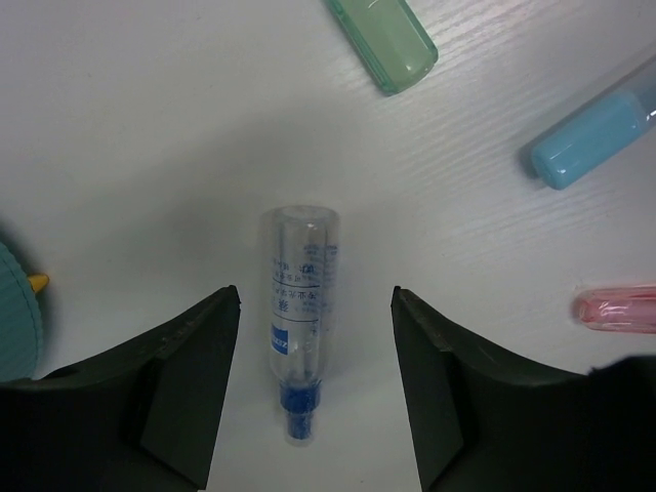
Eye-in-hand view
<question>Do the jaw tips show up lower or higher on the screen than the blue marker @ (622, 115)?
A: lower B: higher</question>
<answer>A</answer>
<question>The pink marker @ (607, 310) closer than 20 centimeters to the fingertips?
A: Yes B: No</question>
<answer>A</answer>
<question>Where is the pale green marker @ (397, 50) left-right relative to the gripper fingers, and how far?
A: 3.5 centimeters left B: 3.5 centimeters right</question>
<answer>B</answer>
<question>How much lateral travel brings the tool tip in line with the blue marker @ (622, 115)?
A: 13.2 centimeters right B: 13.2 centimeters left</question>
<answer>A</answer>
